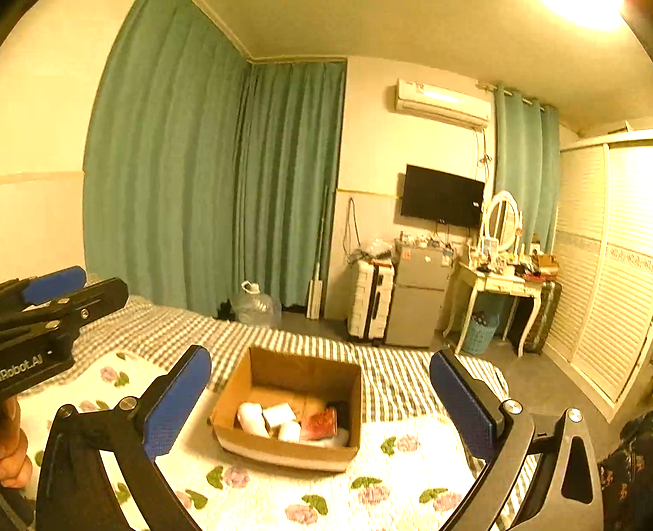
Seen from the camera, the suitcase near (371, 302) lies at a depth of 6 ft.
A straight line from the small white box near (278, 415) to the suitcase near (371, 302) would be 5 ft long.
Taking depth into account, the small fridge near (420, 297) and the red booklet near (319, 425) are 5 ft apart.
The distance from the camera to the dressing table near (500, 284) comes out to 5 ft.
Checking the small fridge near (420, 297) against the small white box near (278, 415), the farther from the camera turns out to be the small fridge.
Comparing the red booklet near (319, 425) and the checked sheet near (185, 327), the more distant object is the checked sheet.
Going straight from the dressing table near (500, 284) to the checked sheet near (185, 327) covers 6 ft.
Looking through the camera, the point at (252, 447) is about 1 ft away.
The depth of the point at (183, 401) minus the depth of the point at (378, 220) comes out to -7 ft.
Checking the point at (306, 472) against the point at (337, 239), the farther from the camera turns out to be the point at (337, 239).
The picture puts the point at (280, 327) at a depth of 7 ft.
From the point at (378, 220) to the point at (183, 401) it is 7 ft.
